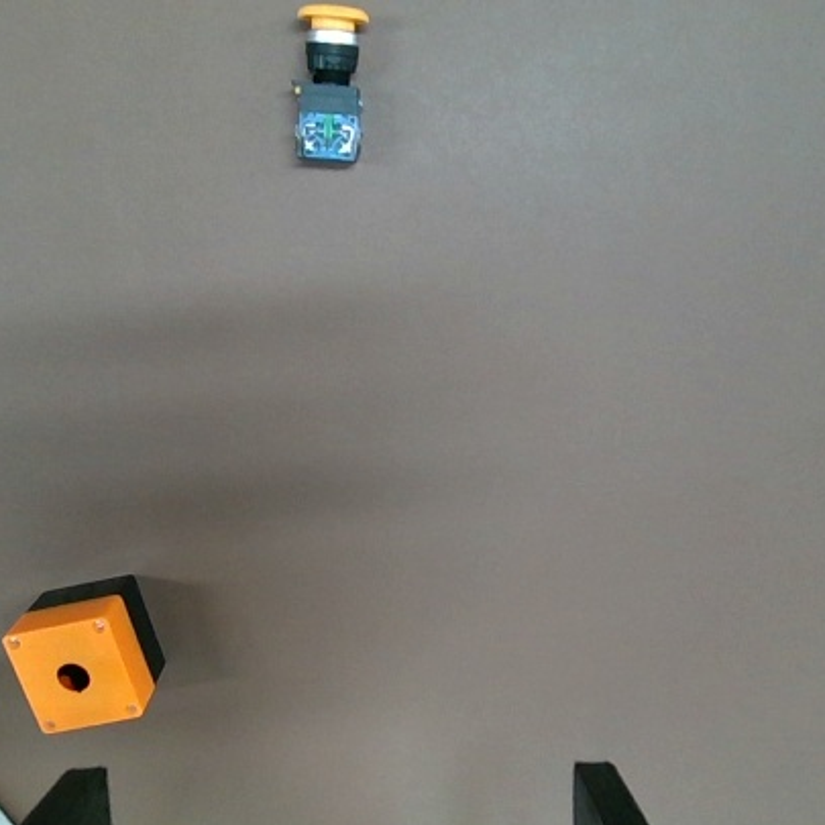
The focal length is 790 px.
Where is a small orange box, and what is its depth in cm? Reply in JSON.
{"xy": [84, 652], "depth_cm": 50.9}
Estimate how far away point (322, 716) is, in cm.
60.3
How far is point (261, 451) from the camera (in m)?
0.530
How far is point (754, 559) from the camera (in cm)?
56.0
